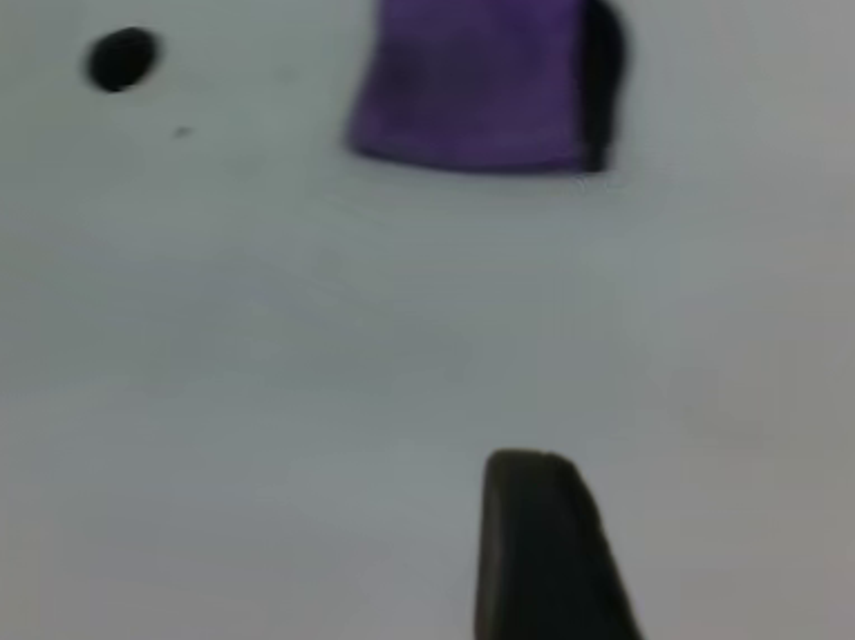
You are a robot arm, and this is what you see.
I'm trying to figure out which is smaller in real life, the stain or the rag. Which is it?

the stain

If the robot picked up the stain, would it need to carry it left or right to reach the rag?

right

